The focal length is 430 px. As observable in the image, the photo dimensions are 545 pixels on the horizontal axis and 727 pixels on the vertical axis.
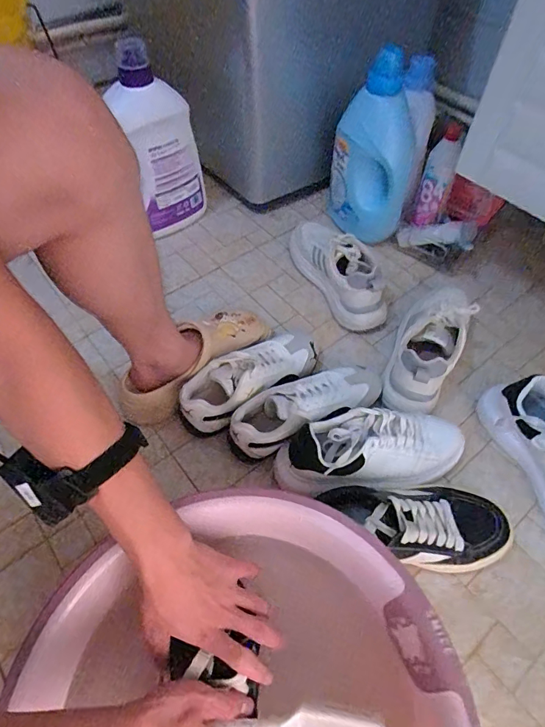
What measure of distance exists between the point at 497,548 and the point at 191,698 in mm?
392

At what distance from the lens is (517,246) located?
0.816 meters

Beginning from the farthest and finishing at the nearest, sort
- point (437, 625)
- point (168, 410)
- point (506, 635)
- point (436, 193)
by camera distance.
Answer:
point (436, 193), point (168, 410), point (506, 635), point (437, 625)

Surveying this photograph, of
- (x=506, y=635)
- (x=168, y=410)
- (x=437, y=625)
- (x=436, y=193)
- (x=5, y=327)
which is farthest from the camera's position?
(x=436, y=193)

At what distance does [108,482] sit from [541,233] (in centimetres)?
82.1

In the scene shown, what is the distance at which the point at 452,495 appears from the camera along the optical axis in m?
0.581

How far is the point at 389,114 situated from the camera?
81.2 cm

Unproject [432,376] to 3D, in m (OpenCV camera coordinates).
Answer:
(0.232, 0.018, 0.625)

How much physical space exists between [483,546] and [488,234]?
582 millimetres

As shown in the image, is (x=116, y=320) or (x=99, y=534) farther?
(x=99, y=534)

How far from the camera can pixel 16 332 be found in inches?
11.48

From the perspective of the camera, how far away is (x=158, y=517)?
37.7cm

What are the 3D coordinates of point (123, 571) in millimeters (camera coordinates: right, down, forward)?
(-155, 216, 447)

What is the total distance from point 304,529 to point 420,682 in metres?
0.175

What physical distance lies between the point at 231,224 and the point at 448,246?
0.483 m

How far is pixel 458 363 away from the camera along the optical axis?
77.6cm

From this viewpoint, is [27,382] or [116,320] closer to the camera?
[27,382]

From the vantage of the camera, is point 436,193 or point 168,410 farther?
point 436,193

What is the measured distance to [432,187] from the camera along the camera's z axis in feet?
2.760

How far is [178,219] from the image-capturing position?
37.94 inches

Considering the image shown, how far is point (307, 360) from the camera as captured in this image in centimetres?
72.1

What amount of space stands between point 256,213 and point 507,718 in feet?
3.220

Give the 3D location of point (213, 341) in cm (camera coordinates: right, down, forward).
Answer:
(-9.5, -3.4, 68.5)
